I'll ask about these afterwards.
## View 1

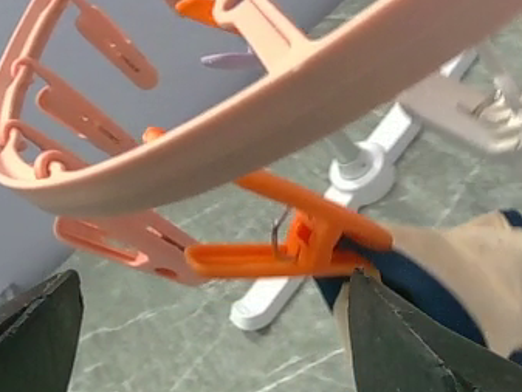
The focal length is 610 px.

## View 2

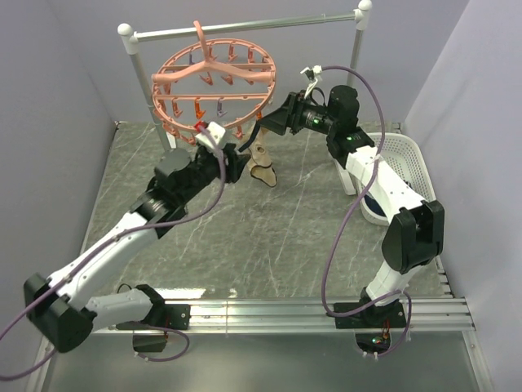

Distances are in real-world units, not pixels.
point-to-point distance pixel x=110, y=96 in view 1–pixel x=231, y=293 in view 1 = 0.304 metres
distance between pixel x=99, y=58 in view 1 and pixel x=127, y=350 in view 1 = 0.342 metres
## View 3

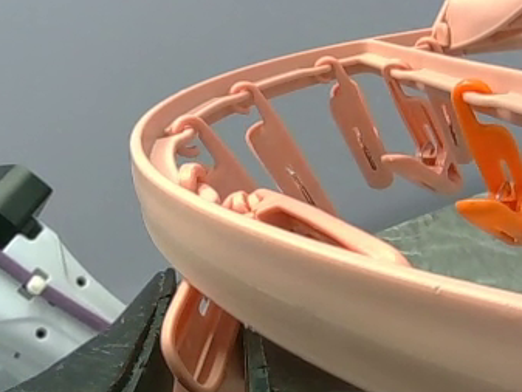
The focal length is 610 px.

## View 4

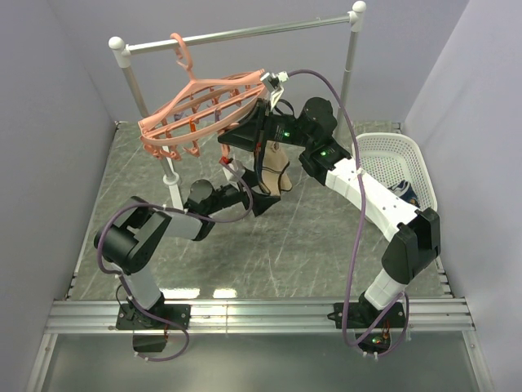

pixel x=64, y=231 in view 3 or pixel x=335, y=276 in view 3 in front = Pixel x=335, y=276 in view 3
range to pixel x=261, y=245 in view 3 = 0.096 metres
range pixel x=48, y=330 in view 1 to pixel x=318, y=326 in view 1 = 0.439 metres
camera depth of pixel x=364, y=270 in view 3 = 0.084 metres
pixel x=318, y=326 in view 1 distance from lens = 0.541 metres
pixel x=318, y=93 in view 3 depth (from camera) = 0.680 metres
